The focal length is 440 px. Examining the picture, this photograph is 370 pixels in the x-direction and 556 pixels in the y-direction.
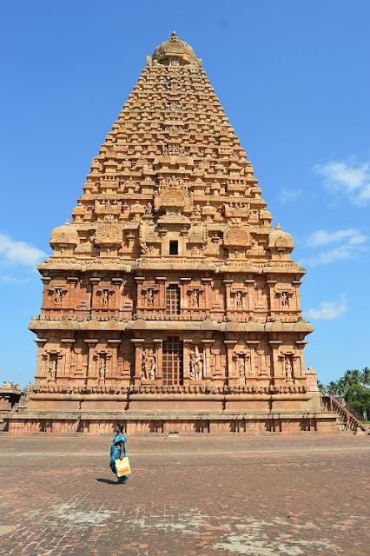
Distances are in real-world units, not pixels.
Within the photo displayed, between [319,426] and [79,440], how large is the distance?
14.3m

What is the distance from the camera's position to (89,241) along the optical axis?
3456 cm

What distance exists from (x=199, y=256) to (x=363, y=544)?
26.9 meters

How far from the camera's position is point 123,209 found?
1435 inches

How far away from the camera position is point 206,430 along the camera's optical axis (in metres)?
26.4

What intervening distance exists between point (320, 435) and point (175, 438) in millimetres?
8884

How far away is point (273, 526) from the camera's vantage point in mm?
8016

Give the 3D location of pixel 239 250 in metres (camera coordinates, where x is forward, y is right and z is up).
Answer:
(34.31, 4.20, 2.12)

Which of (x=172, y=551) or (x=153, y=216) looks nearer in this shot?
(x=172, y=551)

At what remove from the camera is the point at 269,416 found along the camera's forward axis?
2697 cm

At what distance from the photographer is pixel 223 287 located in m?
33.2

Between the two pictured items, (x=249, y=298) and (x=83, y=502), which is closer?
(x=83, y=502)

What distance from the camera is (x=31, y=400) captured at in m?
29.4

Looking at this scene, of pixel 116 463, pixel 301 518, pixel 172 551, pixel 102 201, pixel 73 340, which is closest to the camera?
pixel 172 551

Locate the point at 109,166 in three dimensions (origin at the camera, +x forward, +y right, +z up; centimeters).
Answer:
(3803, -652, 957)

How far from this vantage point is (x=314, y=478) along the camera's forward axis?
1272cm

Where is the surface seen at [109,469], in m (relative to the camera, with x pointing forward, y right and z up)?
(14.47, -2.45, -6.25)

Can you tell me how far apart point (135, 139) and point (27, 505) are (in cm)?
3491

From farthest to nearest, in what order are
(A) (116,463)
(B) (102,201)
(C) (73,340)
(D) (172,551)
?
(B) (102,201) > (C) (73,340) > (A) (116,463) > (D) (172,551)

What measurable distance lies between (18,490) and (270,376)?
22681mm

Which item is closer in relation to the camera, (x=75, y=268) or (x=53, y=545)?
(x=53, y=545)

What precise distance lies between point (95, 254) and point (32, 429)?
1348 centimetres

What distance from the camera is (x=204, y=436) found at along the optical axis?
2498 cm
